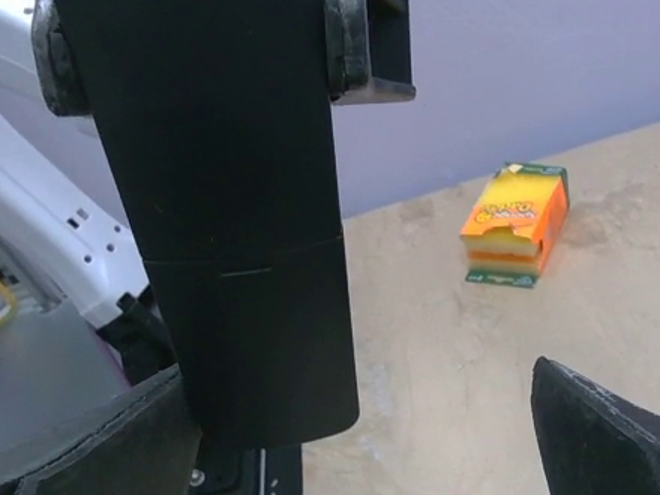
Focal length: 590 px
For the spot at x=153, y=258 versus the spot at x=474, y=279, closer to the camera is the spot at x=153, y=258.
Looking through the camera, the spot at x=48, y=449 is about 0.089 m away.
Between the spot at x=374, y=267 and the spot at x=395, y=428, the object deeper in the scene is the spot at x=374, y=267.
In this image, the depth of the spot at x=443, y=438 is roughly 0.435 m.
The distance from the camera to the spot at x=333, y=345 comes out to 0.122 m.
